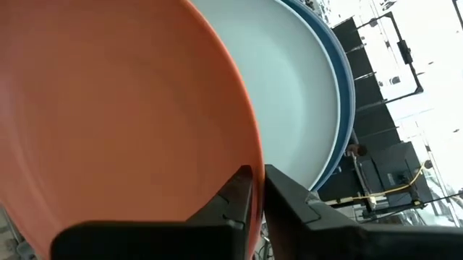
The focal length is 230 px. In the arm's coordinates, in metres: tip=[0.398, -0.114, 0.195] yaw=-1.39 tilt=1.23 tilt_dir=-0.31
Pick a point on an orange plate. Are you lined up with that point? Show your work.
Orange plate: pixel (116, 130)
Where the gripper would land if lowered straight down: (187, 192)
Error right in the picture ≈ -0.038 m
Error up in the picture ≈ 0.033 m
Picture right, in the arm's axes = (cos(yaw), sin(yaw)) = (cos(-1.39), sin(-1.39)) = (0.180, -0.984)
Picture up, in the arm's axes = (-sin(yaw), cos(yaw)) = (0.984, 0.180)
Move = error right × picture right + error up × picture up = -0.038 × (0.180, -0.984) + 0.033 × (0.984, 0.180) = (0.026, 0.043) m
Goal = tip + move = (0.398, -0.114) + (0.026, 0.043) = (0.424, -0.071) m
Length of the move = √(0.026² + 0.043²) = 0.050 m
Lined up (within 0.02 m)? 0.050 ≥ 0.02, so no
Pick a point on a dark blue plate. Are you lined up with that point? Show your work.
Dark blue plate: pixel (346, 86)
Where the gripper would land if lowered straight down: (187, 192)
Error right in the picture ≈ 0.129 m
Error up in the picture ≈ 0.138 m
Picture right, in the arm's axes = (cos(yaw), sin(yaw)) = (cos(-1.39), sin(-1.39)) = (0.180, -0.984)
Picture up, in the arm's axes = (-sin(yaw), cos(yaw)) = (0.984, 0.180)
Move = error right × picture right + error up × picture up = 0.129 × (0.180, -0.984) + 0.138 × (0.984, 0.180) = (0.159, -0.102) m
Goal = tip + move = (0.398, -0.114) + (0.159, -0.102) = (0.557, -0.216) m
Length of the move = √(0.159² + (-0.102)²) = 0.189 m
Lined up (within 0.02 m)? 0.189 ≥ 0.02, so no
